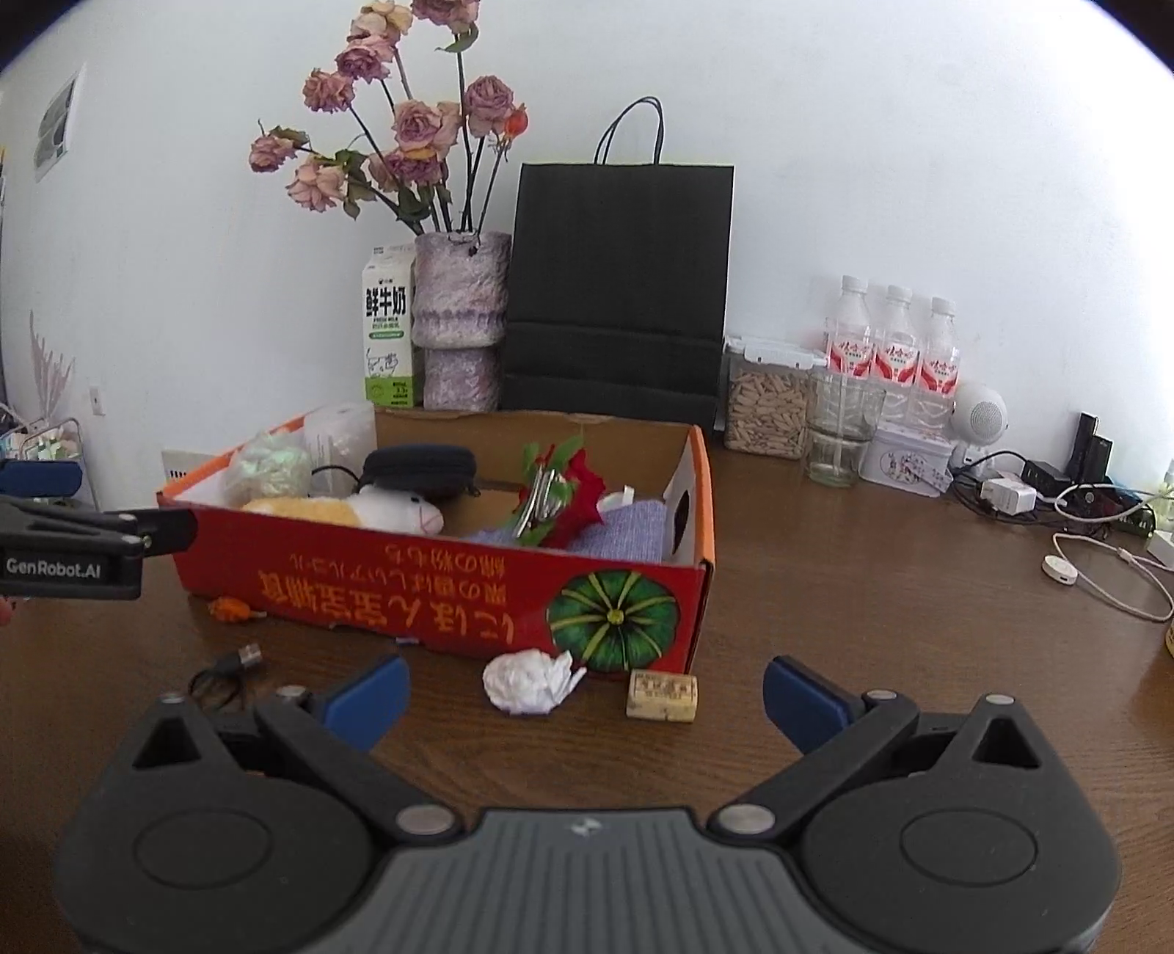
Taking its longest dimension, the small beige block measures about 1.2 in.
Out of the small beige block and the plush toy @ x=397, y=511, the one further from the camera is the plush toy.
The box @ x=393, y=365 lies at a distance from the small beige block @ x=662, y=697 of about 24.6 in.
